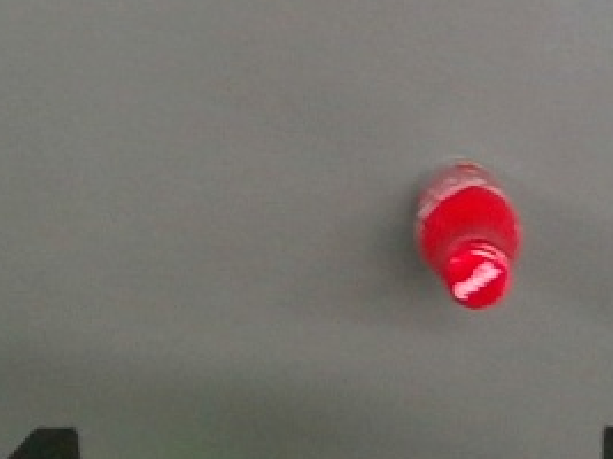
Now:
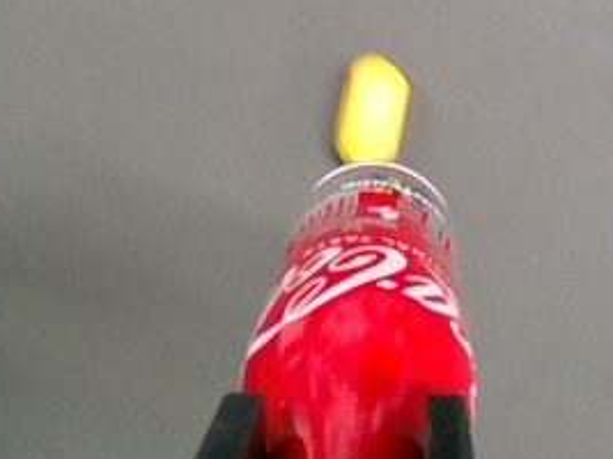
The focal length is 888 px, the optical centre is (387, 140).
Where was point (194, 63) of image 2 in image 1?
out of view
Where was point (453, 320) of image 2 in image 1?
moved
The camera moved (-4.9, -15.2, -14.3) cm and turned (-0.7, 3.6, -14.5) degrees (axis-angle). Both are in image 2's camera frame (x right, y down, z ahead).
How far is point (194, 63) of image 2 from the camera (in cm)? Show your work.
Same point in image 1: out of view, so can't triangulate
Estimated depth ~ 66.7 cm
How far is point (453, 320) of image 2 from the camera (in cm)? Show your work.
Same point in image 1: it moved, so can't triangulate
Estimated depth ~ 17.7 cm
